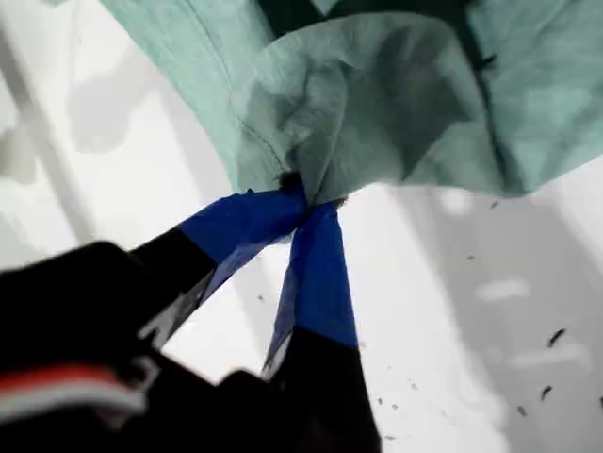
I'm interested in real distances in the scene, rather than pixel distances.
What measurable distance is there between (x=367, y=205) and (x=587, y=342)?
0.398 ft

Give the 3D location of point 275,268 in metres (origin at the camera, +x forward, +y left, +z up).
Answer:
(0.296, 0.015, -0.027)

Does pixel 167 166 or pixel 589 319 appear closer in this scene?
pixel 589 319

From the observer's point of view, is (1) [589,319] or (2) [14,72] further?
(2) [14,72]

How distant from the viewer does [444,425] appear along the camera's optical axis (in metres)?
0.281

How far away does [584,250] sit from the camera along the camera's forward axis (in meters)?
0.203

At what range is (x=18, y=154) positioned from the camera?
384 mm

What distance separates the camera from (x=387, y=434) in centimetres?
30.8

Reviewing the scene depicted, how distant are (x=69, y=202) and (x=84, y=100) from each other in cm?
9.7

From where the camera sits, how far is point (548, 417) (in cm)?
24.5

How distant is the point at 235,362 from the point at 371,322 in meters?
0.132

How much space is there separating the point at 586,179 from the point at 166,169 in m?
0.237

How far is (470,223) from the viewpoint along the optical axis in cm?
22.2

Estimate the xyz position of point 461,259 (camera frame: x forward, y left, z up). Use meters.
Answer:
(0.233, -0.082, -0.016)

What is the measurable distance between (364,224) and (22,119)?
285 mm

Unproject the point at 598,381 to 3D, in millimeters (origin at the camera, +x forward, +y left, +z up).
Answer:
(224, -144, -75)

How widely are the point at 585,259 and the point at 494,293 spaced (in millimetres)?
44

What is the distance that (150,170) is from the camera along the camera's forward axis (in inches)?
12.42

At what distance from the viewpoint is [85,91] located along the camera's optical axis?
0.314 meters

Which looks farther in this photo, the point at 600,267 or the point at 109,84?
the point at 109,84

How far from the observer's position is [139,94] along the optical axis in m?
0.291
